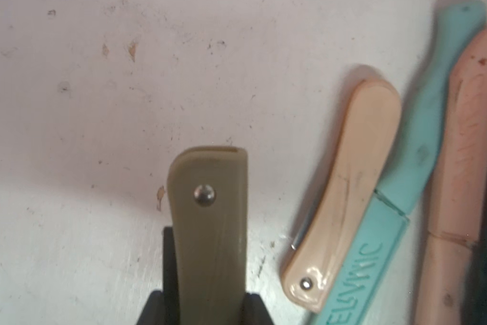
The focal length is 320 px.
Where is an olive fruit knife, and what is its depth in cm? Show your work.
Location: (208, 225)
Edge pixels: (177, 283), (245, 283)
Size in pixels = 245 - 177 = 68 px
Physical size ≈ 1.8 cm
Distance from the camera = focal length * physical size / size in pixels = 320 * 1.8 / 68 = 8.5 cm
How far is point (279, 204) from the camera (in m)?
0.146
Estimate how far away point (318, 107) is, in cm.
14.2
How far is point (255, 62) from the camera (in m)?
0.141
